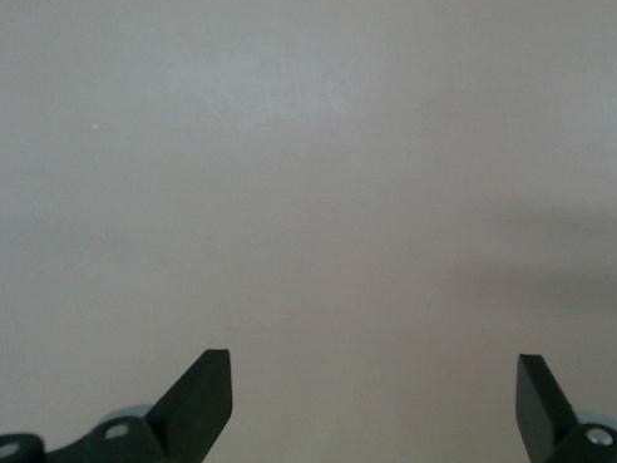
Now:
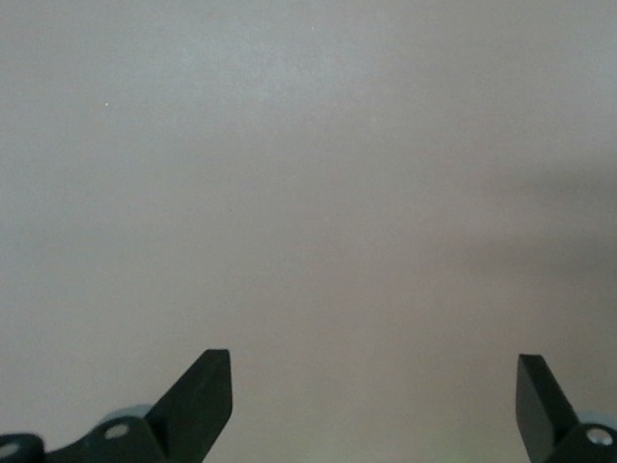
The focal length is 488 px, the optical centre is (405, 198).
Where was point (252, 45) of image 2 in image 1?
[242, 78]
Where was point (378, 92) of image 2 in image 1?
[359, 130]
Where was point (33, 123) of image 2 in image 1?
[22, 139]
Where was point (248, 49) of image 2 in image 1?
[238, 82]
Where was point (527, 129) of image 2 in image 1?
[501, 175]
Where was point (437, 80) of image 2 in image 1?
[417, 123]
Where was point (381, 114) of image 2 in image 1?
[362, 152]
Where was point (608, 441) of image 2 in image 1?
on the gripper
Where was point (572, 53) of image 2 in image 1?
[547, 105]
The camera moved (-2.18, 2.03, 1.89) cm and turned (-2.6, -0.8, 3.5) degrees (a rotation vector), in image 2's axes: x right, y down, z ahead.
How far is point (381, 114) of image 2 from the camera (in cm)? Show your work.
Same point in image 1: (362, 152)
Lens distortion: small
With the camera's turn undone = (362, 152) rotated by (2.6, 0.8, -3.5) degrees = (365, 132)
Shift in y = 132 − 114 = 18 px
Pixels from centre = 132 − 198 = -66 px
Depth = (focal length × move down − pixels from centre × move ahead) ÷ shift = (488 × 2.03 − (-66) × 1.89) ÷ 18 = (990.64 − (-124.74)) ÷ 18 = 1115.38 ÷ 18 = 62.0 cm
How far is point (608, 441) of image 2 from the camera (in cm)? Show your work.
Same point in image 1: it moves with the camera, so can't triangulate
Depth by eye ≈ 10.4 cm
